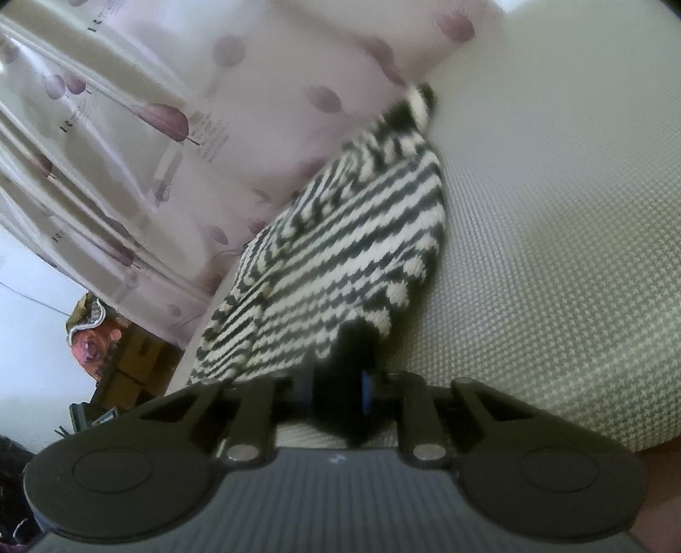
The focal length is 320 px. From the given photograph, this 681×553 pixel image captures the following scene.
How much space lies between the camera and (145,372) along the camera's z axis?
1.104 meters

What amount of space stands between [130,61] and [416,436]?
82.3 cm

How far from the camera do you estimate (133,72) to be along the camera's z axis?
46.5cm

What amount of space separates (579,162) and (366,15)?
48.1cm

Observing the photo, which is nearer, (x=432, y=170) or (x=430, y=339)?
(x=430, y=339)

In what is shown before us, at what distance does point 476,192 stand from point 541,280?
3.20 inches

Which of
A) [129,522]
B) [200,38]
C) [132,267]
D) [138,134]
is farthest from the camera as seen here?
[132,267]

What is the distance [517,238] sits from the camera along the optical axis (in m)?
0.129

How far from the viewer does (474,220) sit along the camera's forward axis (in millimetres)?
160

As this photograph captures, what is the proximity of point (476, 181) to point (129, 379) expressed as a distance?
4.502 ft

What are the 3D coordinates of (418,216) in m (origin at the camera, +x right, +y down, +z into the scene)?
(0.047, -0.046, 0.195)

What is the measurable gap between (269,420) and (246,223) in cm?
82.2

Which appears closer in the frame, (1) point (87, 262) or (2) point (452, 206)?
(2) point (452, 206)

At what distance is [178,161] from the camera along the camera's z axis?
0.694 m

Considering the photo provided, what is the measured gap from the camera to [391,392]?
8.5 centimetres

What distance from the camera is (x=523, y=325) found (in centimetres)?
10.7

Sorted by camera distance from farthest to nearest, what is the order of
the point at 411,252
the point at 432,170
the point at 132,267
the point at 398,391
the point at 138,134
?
the point at 132,267
the point at 138,134
the point at 432,170
the point at 411,252
the point at 398,391

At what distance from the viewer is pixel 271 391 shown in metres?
0.081

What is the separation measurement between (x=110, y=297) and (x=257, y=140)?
0.954m

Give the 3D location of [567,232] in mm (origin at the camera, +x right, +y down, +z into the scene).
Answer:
(93, -24, 107)

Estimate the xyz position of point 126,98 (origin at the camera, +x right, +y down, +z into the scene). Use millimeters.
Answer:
(-484, -423, 489)

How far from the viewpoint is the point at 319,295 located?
0.807ft

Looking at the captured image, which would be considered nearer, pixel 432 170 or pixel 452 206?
pixel 452 206
